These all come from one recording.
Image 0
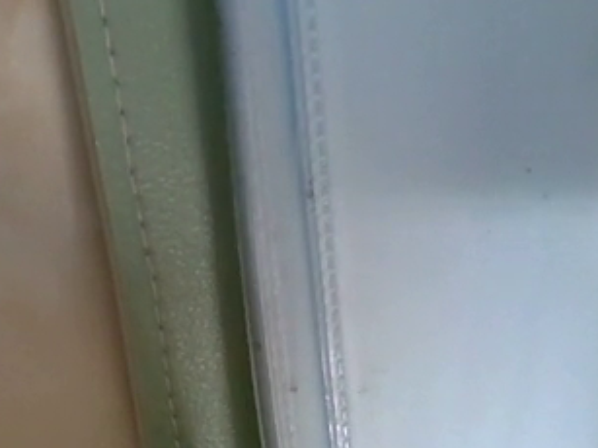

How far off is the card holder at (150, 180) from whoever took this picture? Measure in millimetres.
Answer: It's 77 millimetres away.
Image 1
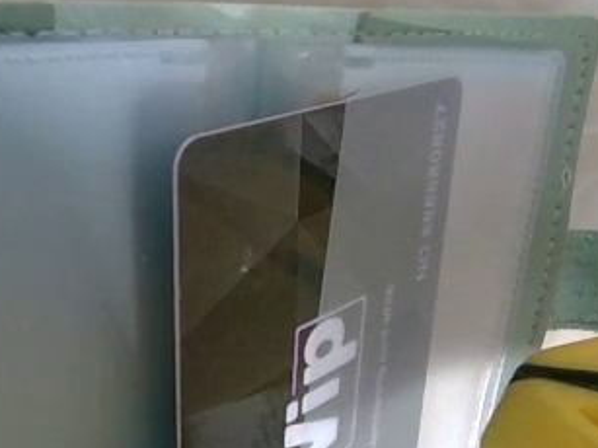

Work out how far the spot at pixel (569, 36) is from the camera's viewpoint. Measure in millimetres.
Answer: I'd estimate 145 millimetres.
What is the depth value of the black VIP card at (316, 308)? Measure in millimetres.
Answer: Maybe 108 millimetres.
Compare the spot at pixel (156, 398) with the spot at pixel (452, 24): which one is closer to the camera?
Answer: Should be the spot at pixel (156, 398).
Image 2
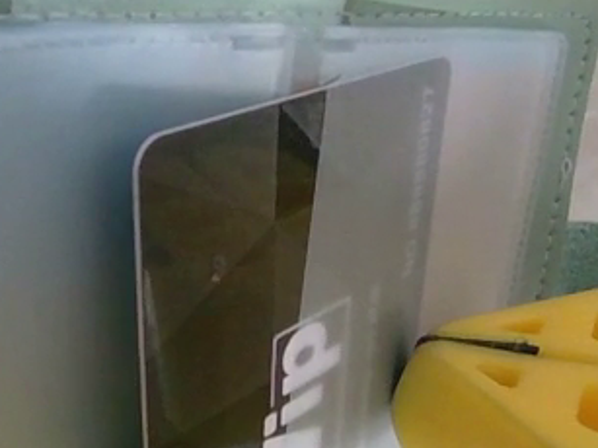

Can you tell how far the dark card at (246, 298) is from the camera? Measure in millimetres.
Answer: I'd estimate 84 millimetres.
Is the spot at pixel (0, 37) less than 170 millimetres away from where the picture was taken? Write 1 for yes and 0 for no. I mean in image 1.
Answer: 1
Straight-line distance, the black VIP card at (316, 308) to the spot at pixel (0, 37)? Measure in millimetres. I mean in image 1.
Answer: Close to 55 millimetres.
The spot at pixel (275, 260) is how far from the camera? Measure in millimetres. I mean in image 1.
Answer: The camera is 100 millimetres from the spot at pixel (275, 260).
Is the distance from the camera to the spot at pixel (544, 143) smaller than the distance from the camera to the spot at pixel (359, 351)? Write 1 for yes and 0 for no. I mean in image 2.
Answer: 0
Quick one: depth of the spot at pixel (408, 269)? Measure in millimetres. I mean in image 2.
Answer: 113 millimetres.
